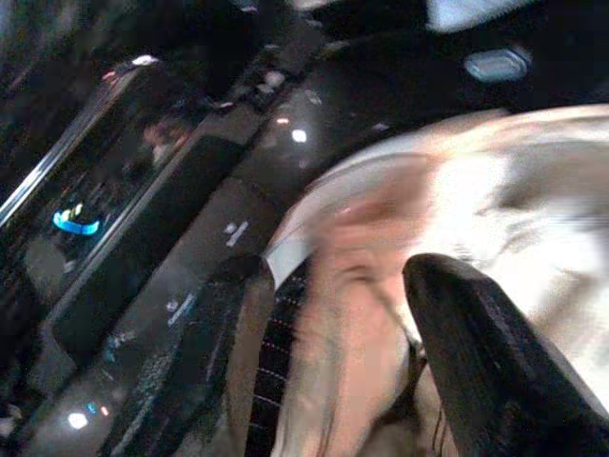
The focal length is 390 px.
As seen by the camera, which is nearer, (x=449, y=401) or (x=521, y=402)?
(x=521, y=402)

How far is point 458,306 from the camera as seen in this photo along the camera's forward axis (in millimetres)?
74

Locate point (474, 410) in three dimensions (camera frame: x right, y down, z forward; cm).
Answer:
(2.9, 3.1, 6.6)

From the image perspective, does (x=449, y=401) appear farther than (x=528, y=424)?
Yes

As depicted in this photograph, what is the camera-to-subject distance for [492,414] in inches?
2.39

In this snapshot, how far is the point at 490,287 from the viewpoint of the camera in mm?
75

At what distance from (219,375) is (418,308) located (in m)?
0.06

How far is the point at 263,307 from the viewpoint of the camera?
0.289 feet

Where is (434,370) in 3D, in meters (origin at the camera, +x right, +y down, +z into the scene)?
(0.029, 0.033, 0.089)

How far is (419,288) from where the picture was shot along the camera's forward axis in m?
0.10

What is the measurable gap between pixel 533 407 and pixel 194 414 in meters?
0.05

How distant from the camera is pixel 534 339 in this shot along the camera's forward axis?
64 millimetres

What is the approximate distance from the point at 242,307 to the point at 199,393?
0.059 feet

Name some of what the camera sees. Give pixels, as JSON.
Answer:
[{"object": "dark washing machine", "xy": [76, 220]}]

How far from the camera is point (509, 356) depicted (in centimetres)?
6.1

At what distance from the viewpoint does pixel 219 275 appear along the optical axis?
3.20 inches

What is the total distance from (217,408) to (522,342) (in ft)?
0.16
